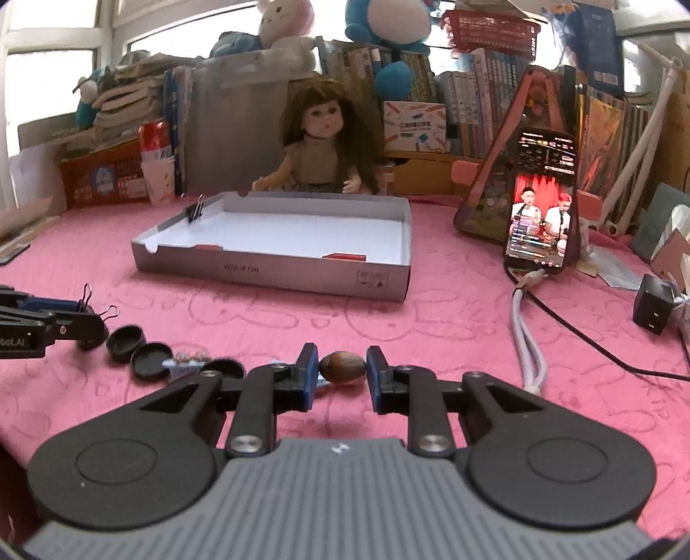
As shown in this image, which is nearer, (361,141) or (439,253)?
(439,253)

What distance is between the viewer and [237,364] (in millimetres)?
189

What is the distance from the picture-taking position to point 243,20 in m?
0.621

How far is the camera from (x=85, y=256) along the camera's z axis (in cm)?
35.9

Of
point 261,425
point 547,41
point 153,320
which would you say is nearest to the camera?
point 261,425

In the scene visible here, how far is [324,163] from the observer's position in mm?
509

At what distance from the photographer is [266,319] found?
251mm

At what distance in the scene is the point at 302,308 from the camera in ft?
0.872

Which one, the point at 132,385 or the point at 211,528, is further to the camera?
the point at 132,385

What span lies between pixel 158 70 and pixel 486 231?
2.353 ft

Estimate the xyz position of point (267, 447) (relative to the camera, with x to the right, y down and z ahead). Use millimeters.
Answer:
(-14, 34, 56)

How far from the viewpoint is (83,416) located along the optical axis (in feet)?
0.468

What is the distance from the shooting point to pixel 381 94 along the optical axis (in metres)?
0.535

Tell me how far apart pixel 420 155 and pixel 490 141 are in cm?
15.2

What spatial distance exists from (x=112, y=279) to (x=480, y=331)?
379 millimetres

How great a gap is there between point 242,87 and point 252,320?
0.529 m

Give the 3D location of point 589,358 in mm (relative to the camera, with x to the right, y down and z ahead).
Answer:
(199, 68, 195)
